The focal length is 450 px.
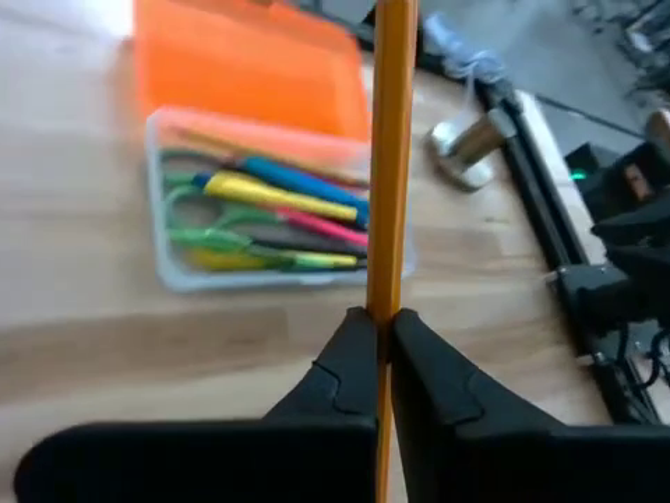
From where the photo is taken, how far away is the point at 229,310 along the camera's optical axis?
0.32 m

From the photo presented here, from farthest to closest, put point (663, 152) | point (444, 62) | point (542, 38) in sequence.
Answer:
point (542, 38), point (444, 62), point (663, 152)

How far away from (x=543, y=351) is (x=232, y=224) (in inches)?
15.13

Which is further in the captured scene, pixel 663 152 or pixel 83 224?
pixel 663 152

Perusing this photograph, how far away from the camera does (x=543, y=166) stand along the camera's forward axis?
65.7 centimetres

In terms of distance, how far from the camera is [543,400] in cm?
47.5

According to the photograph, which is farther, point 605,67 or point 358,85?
point 605,67

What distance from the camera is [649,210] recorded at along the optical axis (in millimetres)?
360

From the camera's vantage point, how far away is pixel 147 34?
1.184 ft

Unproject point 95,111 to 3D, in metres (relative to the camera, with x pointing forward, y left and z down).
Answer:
(0.332, 0.174, -0.102)

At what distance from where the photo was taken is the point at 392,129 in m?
0.09

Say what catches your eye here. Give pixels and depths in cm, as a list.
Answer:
- orange pencil (385,154): 8.6 cm

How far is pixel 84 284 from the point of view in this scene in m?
0.28

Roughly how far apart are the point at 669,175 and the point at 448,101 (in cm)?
31.4

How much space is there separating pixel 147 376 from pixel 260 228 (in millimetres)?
135

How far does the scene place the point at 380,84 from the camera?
0.273ft

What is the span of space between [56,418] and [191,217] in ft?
0.48

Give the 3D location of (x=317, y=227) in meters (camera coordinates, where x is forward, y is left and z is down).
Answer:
(0.377, 0.014, -0.020)
